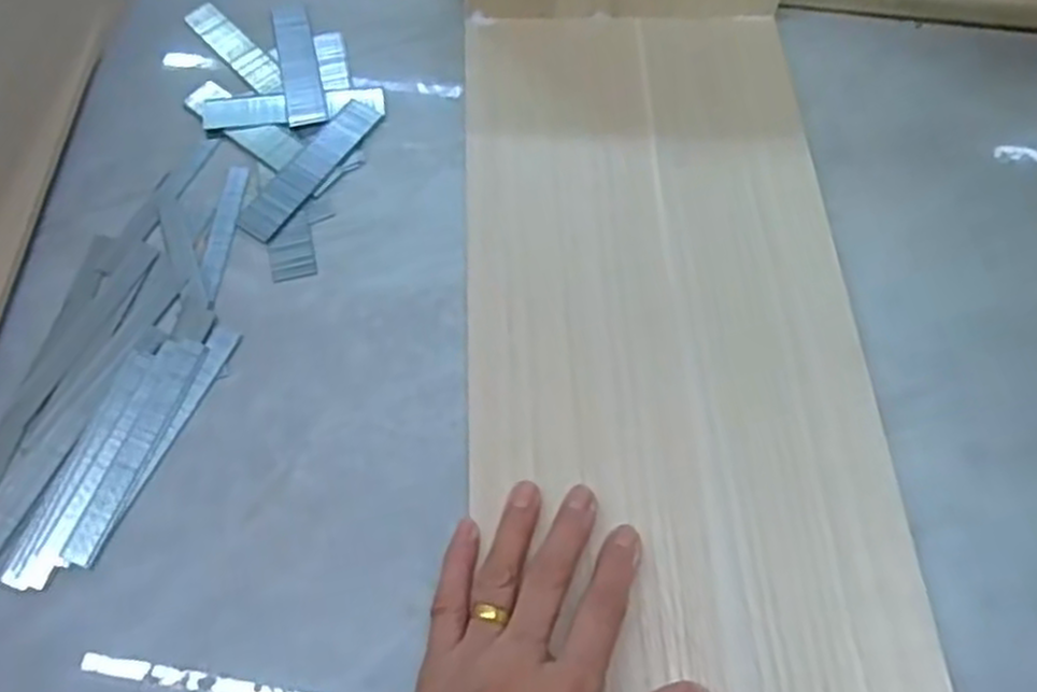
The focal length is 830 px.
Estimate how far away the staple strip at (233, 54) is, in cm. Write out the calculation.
Edge pixels: (195, 8), (280, 92)
Physical span ≈ 7.6 cm
Span in pixels = √((280 − 195)² + (92 − 8)²) = 120 px
Depth = focal length × physical span ÷ span in pixels = 830 × 7.6 ÷ 120 = 52.6 cm
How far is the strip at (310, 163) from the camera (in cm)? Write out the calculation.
Edge pixels: (368, 104), (248, 234)
Physical span ≈ 10.4 cm
Span in pixels = √((368 − 248)² + (234 − 104)²) = 177 px
Depth = focal length × physical span ÷ span in pixels = 830 × 10.4 ÷ 177 = 48.8 cm
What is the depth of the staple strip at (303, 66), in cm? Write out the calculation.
Edge pixels: (290, 7), (309, 125)
Physical span ≈ 7.6 cm
Span in pixels = √((309 − 290)² + (125 − 7)²) = 120 px
Depth = focal length × physical span ÷ span in pixels = 830 × 7.6 ÷ 120 = 52.6 cm
